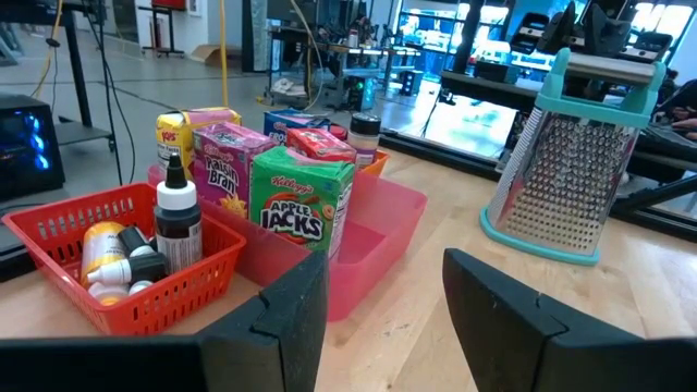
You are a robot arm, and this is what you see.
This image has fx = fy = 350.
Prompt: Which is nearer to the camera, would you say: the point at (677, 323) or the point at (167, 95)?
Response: the point at (677, 323)

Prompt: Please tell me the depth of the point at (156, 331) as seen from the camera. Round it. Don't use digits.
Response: twenty-six centimetres

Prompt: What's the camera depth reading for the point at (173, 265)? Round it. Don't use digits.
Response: twenty-eight centimetres

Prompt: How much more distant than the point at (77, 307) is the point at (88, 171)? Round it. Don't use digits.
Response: one hundred ninety-two centimetres

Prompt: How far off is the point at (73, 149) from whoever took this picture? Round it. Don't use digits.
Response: two hundred forty-two centimetres

